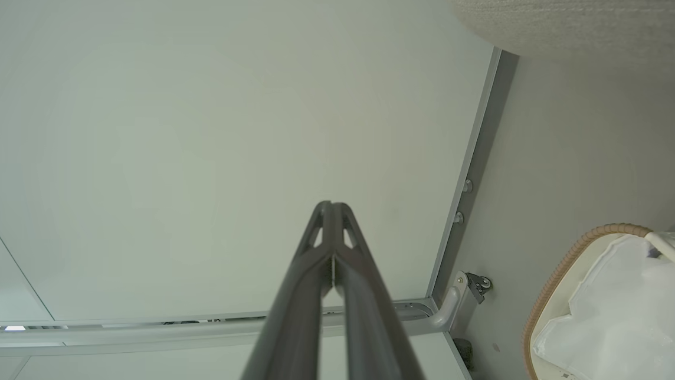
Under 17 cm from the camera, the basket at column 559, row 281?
nope
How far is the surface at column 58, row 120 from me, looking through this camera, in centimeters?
about 51.6 cm
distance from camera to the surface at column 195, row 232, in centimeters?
about 69.6 cm
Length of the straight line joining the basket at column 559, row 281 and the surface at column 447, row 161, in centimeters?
about 37.3 cm
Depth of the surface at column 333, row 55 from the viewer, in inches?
about 22.0 in
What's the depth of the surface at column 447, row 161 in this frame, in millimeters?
about 712 mm
